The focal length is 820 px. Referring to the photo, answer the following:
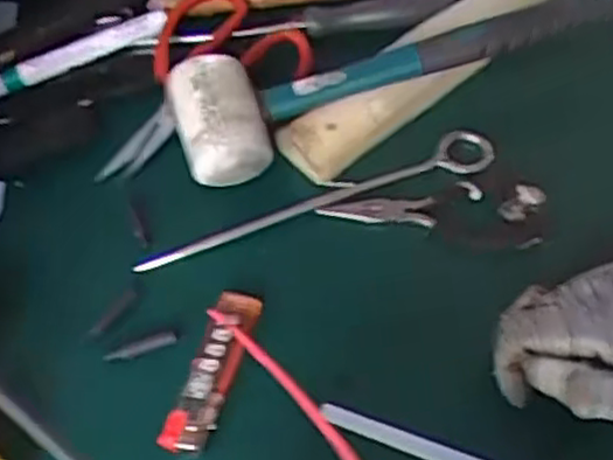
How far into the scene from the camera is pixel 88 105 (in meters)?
0.52

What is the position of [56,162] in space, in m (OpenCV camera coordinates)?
(-0.154, -0.042, 0.521)

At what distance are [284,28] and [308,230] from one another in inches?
6.36

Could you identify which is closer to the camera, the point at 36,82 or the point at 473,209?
the point at 473,209

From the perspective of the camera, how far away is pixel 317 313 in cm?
45.8

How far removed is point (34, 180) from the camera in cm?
51.8

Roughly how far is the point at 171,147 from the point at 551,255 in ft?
0.76

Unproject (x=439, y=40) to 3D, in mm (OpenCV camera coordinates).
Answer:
(82, -118, 498)

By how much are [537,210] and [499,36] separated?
114mm

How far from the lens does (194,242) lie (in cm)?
48.2

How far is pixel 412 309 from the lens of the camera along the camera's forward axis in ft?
1.50

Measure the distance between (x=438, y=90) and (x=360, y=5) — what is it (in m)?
0.09

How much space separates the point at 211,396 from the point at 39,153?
0.668ft

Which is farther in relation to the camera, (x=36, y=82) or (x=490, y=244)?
(x=36, y=82)

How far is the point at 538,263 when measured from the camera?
0.46 m

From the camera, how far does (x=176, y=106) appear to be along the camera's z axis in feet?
1.60

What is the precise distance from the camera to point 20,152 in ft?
1.70

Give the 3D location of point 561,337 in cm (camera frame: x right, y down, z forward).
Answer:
(12.2, 5.2, 38.4)

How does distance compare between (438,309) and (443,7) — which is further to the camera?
(443,7)

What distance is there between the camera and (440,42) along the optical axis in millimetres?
496

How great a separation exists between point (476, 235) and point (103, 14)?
31.7 cm
